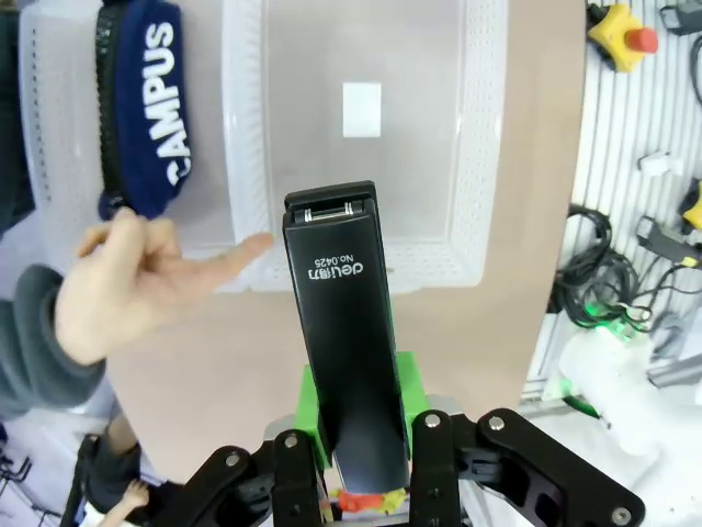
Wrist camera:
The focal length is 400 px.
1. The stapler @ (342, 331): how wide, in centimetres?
The stapler @ (342, 331) is approximately 2.6 centimetres in width.
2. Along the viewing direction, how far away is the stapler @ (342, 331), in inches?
In this image, the depth of the stapler @ (342, 331) is roughly 4.6 inches.
